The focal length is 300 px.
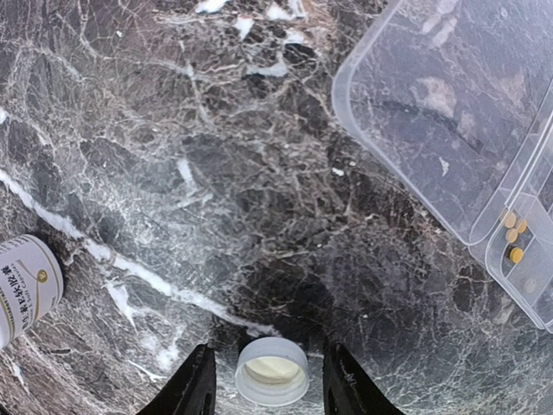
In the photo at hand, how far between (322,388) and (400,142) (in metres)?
0.096

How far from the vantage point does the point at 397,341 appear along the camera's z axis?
0.096 metres

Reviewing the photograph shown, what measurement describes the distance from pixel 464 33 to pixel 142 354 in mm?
170

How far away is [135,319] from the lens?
10.0 centimetres

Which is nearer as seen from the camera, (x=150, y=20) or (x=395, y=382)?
(x=150, y=20)

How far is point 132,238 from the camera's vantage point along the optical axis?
3.68 inches

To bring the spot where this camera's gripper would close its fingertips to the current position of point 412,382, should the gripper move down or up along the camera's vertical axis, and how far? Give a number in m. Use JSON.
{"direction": "down", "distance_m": 0.021}

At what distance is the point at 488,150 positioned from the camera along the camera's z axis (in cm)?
8.0

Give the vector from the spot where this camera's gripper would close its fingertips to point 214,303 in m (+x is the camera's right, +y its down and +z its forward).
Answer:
(-0.019, -0.019, 0.003)

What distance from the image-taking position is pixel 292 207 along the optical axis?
0.088 m

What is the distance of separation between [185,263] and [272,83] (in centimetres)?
6.3

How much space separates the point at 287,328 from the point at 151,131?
0.079m

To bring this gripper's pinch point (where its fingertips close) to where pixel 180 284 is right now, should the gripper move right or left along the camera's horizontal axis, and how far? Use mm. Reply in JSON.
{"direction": "left", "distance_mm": 30}

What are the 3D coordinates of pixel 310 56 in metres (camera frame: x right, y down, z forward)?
(0.012, -0.045, 0.079)

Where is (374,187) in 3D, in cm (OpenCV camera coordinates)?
(3.2, -0.6, 8.6)

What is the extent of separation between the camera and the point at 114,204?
9.2cm

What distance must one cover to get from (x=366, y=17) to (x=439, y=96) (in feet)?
0.110

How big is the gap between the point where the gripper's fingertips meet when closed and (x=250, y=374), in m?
0.009

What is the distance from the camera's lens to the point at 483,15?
0.070 meters

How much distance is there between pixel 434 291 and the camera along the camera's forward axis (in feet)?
0.299

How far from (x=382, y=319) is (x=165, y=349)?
82 millimetres

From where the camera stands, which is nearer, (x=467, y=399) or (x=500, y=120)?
(x=500, y=120)

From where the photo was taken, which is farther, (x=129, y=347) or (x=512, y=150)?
(x=129, y=347)

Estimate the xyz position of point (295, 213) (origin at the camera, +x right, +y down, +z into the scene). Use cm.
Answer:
(0.8, 0.1, 8.9)

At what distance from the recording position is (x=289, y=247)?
91mm
